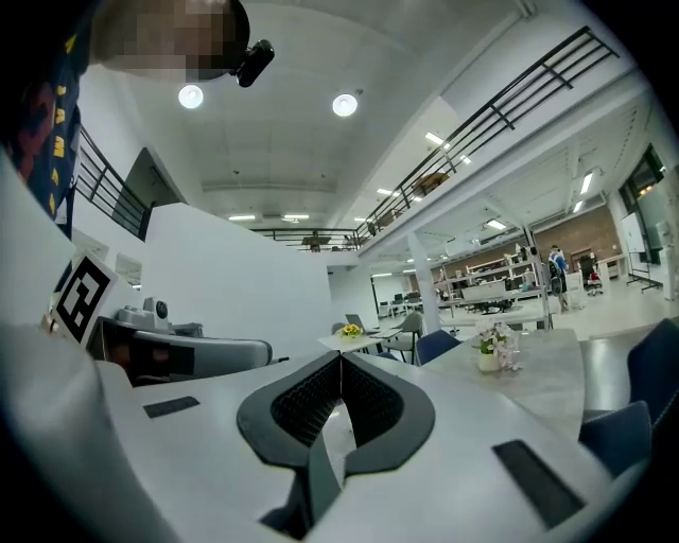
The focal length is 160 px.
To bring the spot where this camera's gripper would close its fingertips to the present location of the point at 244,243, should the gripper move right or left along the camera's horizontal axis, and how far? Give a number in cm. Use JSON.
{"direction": "left", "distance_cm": 157.6}

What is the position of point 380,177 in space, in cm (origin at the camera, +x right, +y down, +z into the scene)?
(144.5, -355.8, 523.1)

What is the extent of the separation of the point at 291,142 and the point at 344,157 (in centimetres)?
187.4

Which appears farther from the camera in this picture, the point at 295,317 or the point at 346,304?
the point at 346,304

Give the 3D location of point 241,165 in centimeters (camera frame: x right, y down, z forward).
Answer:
(-342.2, -376.1, 436.3)

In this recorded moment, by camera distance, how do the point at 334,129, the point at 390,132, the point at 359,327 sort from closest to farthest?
the point at 359,327 < the point at 390,132 < the point at 334,129

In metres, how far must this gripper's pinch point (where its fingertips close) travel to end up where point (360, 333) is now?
1.416

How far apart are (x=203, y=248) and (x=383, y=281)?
645.7 cm

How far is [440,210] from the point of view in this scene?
99.77 inches

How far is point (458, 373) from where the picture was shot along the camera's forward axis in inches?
20.43

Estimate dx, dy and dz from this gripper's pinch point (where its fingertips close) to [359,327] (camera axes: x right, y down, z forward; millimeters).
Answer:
(195, 481, 1478)

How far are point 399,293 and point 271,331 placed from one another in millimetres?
6137

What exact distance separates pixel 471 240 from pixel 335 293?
435.3cm

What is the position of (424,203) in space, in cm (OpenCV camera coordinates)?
(162.1, -138.7, 272.7)

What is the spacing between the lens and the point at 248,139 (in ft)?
11.763

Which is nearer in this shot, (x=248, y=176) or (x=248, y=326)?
(x=248, y=326)

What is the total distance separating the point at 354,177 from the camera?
5050 millimetres

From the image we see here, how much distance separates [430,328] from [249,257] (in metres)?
3.670

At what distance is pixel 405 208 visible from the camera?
3.718m

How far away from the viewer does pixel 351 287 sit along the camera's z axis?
606.5 cm

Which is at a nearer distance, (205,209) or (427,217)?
(427,217)

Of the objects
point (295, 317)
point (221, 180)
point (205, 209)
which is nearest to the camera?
point (295, 317)

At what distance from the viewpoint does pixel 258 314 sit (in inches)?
88.71

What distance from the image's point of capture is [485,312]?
4.040 m

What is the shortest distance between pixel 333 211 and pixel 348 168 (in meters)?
2.187

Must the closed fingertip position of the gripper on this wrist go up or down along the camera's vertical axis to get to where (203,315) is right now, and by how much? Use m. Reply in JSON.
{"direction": "down", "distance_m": 0.498}

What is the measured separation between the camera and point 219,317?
1.878 m
